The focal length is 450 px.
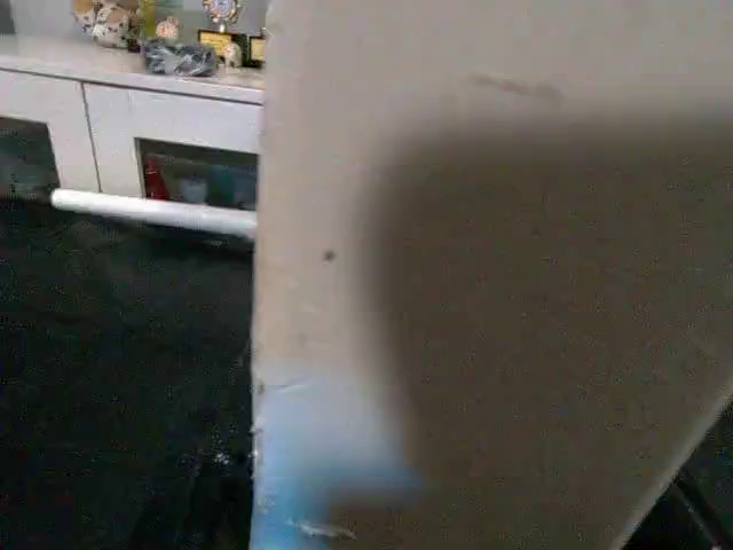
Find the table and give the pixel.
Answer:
(491, 288)

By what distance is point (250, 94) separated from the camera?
63.5 cm

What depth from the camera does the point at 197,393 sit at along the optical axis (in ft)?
1.132
